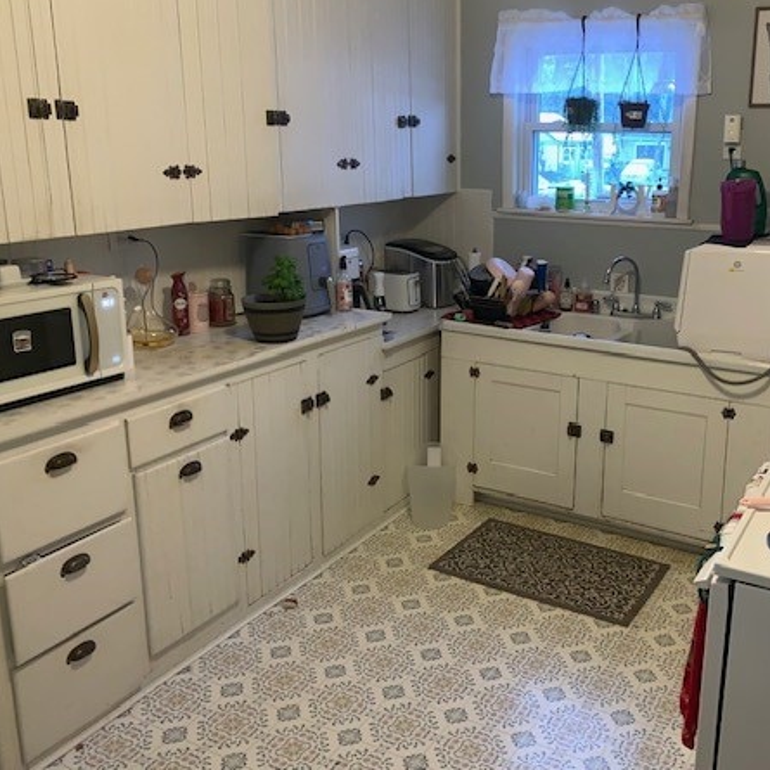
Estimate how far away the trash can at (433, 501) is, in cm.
379.3
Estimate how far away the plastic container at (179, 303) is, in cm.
312.7
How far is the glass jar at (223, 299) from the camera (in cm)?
328.9
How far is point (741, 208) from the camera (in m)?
3.29
